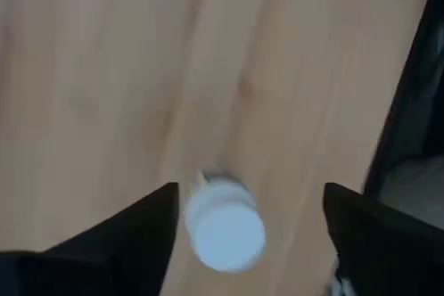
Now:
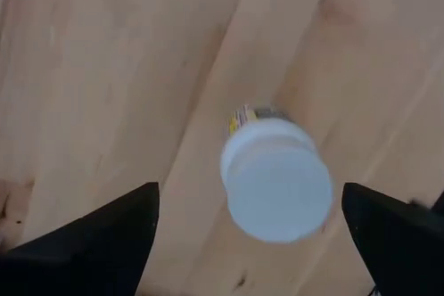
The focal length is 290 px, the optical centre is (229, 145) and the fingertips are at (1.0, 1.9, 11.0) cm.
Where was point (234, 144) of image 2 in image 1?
[194, 205]
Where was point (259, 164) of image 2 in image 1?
[213, 220]
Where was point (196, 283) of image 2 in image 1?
out of view
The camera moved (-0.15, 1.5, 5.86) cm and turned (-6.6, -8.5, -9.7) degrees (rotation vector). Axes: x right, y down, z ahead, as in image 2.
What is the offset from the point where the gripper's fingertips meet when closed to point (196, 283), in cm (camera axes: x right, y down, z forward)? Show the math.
Same point in image 1: out of view, so can't triangulate
Depth by eye ≈ 24.9 cm
Right of the camera ≈ -2.8 cm
Down from the camera ≈ 12.0 cm
Offset = (right, down, depth) - fingertips = (-2.8, 12.0, 24.9) - (1.0, 1.9, 11.0) = (-3.8, 10.1, 13.9) cm
If I closed now, would that point be between the fingertips? no
